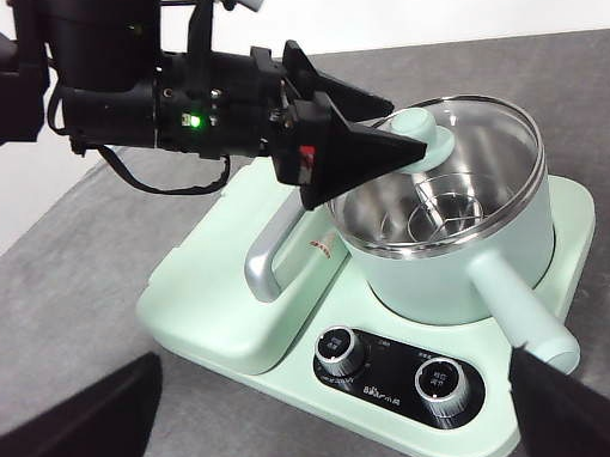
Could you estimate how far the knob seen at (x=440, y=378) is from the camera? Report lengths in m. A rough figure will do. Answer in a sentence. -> The range from the camera to the knob seen at (x=440, y=378) is 0.35 m.
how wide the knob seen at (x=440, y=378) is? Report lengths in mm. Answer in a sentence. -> A gripper closing on the knob seen at (x=440, y=378) needs an opening of about 32 mm.
